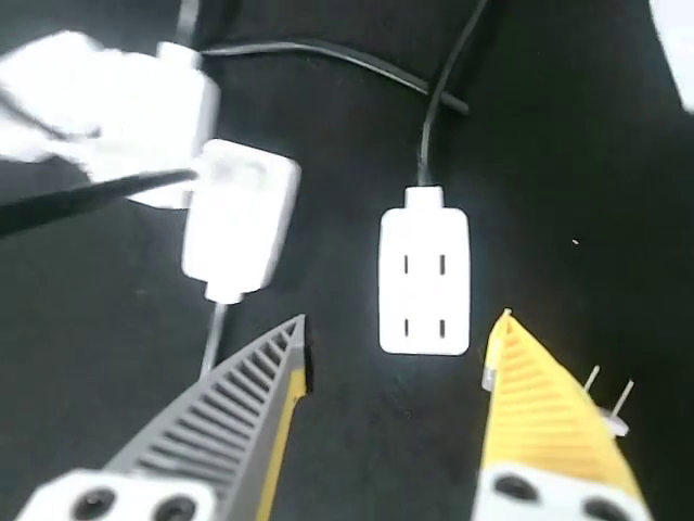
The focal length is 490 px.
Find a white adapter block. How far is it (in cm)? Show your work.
Pixel: (425, 238)
Edge pixels: (424, 187), (424, 353)
Apparent size = 353 - 187 = 166 px
Actual size ≈ 5.5 cm
Distance from the camera = focal length × actual size / apparent size = 490 × 5.5 / 166 = 16.2 cm
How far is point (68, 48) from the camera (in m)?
0.168
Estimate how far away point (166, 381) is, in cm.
19.2
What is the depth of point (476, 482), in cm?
18.5
